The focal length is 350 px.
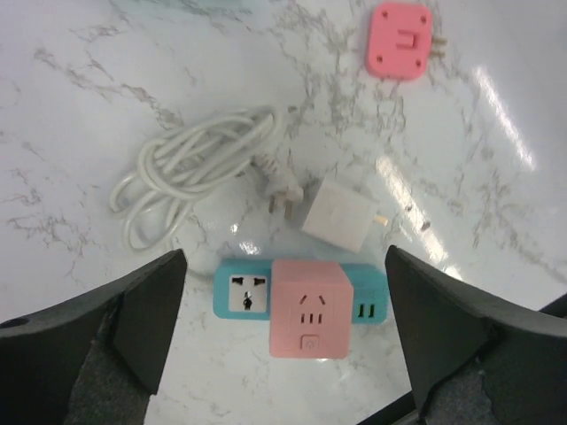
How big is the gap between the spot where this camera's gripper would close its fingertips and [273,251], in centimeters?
19.1

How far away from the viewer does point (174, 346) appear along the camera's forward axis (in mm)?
342

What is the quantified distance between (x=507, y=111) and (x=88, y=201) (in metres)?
0.41

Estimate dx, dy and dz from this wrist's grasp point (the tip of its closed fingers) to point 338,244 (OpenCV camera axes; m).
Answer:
(0.046, 0.009, 0.160)

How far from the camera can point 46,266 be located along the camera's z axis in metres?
0.33

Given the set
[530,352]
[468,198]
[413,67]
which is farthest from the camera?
[468,198]

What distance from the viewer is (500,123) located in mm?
337

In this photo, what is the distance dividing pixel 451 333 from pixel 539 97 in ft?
1.15

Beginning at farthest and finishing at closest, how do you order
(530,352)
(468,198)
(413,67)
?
(468,198), (413,67), (530,352)

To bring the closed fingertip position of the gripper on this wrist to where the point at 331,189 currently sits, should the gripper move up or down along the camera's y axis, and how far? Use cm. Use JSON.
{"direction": "up", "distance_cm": 3.9}

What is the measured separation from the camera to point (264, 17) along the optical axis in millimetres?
322

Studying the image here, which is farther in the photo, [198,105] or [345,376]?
[345,376]

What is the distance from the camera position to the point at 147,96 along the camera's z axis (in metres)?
0.32

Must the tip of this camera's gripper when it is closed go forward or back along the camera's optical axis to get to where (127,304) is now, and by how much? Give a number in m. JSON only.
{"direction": "back", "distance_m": 0.055}

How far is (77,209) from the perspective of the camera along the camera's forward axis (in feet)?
1.08

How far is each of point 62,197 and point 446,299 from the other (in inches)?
13.82

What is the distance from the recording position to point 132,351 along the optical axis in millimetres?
98

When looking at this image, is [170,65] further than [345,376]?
No

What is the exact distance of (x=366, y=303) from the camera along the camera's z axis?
1.031 ft

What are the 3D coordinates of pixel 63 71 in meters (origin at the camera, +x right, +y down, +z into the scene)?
(-0.210, -0.133, 0.319)

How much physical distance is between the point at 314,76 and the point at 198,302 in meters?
0.24

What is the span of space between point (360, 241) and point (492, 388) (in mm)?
238

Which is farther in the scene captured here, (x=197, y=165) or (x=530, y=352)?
(x=197, y=165)

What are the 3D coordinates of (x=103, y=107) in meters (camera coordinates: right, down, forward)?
(-0.174, -0.100, 0.323)

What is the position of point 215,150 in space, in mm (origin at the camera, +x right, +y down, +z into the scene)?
(-67, -58, 317)

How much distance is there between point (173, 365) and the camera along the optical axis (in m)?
0.34

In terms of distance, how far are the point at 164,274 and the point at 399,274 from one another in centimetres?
8.6
